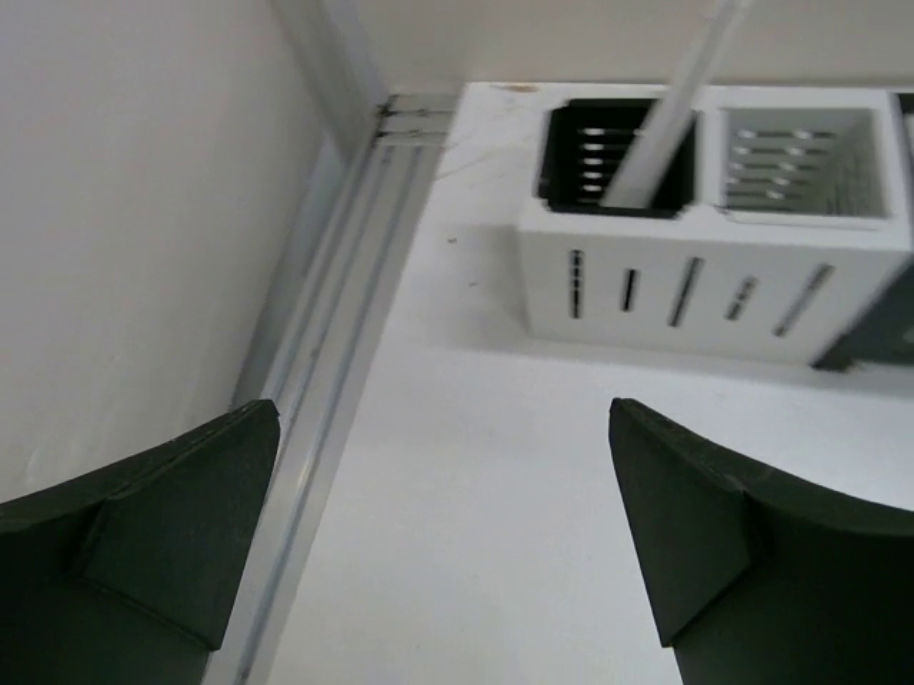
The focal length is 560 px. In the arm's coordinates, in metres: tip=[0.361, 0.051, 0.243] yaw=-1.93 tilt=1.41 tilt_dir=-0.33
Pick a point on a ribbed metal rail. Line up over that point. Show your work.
Ribbed metal rail: at (336, 357)
Where the gripper would land: (518, 556)
Offset right in the image ≈ -0.138 m
Offset up in the image ≈ 0.159 m
Image right, in the arm's axes = (cos(yaw), sin(yaw)) = (cos(-1.93), sin(-1.93)) = (-0.352, -0.936)
Image up, in the arm's axes = (-sin(yaw), cos(yaw)) = (0.936, -0.352)
Move = offset right × image right + offset up × image up = -0.138 × (-0.352, -0.936) + 0.159 × (0.936, -0.352) = (0.197, 0.073) m
New position = tip + move = (0.361, 0.051) + (0.197, 0.073) = (0.558, 0.124) m
Distance to move = √(0.197² + 0.073²) = 0.210 m
Lined up already (within 0.02 m)? 0.210 ≥ 0.02, so no
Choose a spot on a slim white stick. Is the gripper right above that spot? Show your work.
Slim white stick: at (671, 100)
Where the gripper would land: (518, 556)
Offset right in the image ≈ 0.111 m
Offset up in the image ≈ 0.213 m
Image right, in the arm's axes = (cos(yaw), sin(yaw)) = (cos(-1.93), sin(-1.93)) = (-0.352, -0.936)
Image up, in the arm's axes = (-sin(yaw), cos(yaw)) = (0.936, -0.352)
Move = offset right × image right + offset up × image up = 0.111 × (-0.352, -0.936) + 0.213 × (0.936, -0.352) = (0.160, -0.179) m
New position = tip + move = (0.361, 0.051) + (0.160, -0.179) = (0.521, -0.128) m
Distance to move = √(0.160² + (-0.179)²) = 0.240 m
Lined up (within 0.02 m)? 0.240 ≥ 0.02, so no
